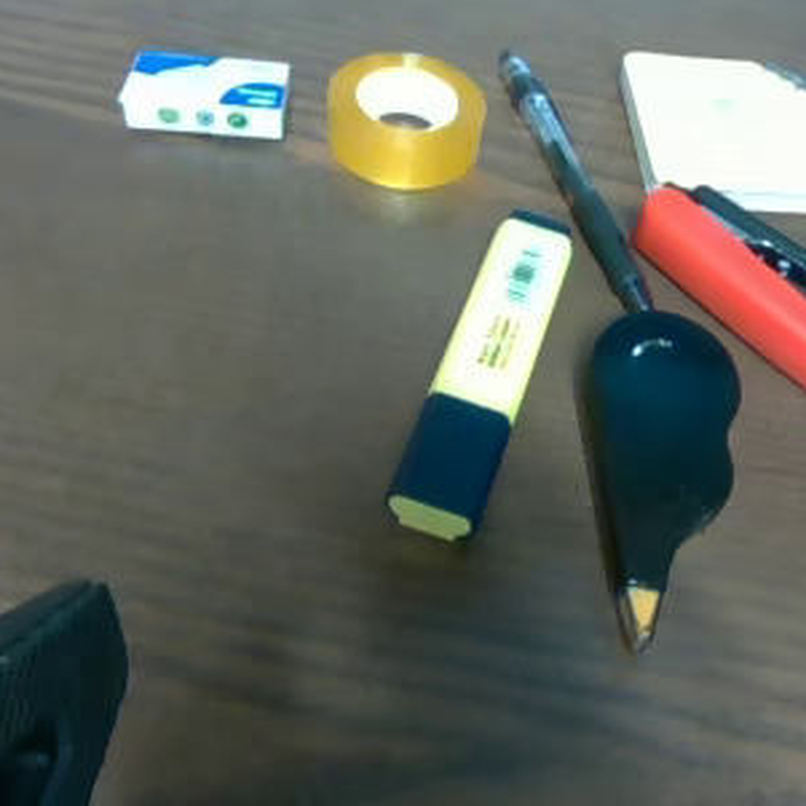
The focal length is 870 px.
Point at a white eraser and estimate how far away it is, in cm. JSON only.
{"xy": [207, 97], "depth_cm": 29.2}
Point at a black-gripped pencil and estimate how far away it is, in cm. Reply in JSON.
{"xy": [657, 416], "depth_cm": 24.4}
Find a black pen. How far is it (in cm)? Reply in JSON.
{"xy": [550, 121], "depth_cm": 32.4}
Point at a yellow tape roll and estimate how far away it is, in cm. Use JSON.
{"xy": [405, 121], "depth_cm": 31.3}
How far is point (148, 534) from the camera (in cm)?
21.2
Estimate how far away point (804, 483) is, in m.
0.257
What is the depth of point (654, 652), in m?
0.217
